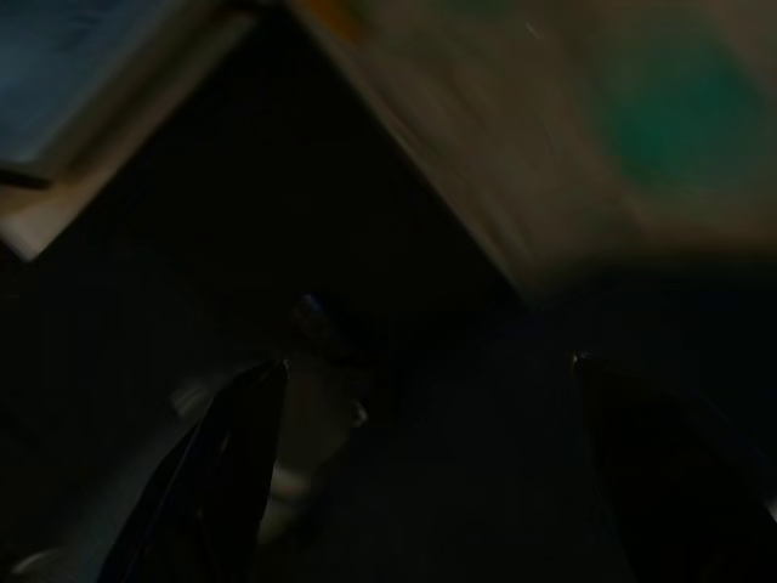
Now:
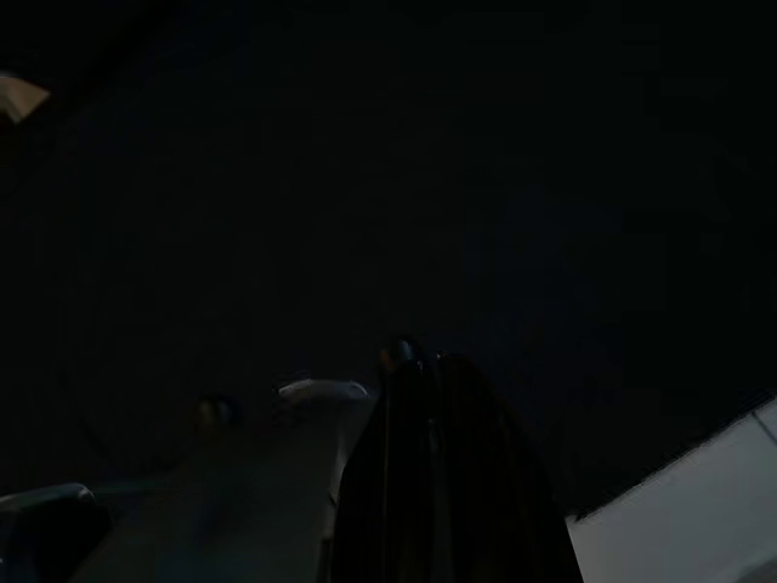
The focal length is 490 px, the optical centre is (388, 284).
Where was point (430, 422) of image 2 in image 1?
on the gripper
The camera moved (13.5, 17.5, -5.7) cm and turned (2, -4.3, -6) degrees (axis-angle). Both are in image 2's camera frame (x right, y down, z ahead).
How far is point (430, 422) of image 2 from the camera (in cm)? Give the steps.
Match in image 1: it moves with the camera, so can't triangulate
Depth ≈ 8.2 cm
